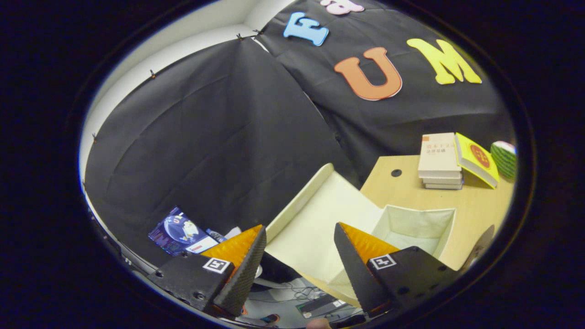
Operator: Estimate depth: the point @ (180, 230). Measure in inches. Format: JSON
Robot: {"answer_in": 22}
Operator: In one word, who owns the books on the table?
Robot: Unknown
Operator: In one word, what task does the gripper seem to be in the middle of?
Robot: Unclear
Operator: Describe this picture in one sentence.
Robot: A fisheye view shows a two-jawed gripper with orange and black fingers in front of an open cream box on a wooden table, with a stack of books beside it and colourful letters on a black curtain behind.
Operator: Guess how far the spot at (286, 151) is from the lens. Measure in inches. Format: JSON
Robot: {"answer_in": 35}
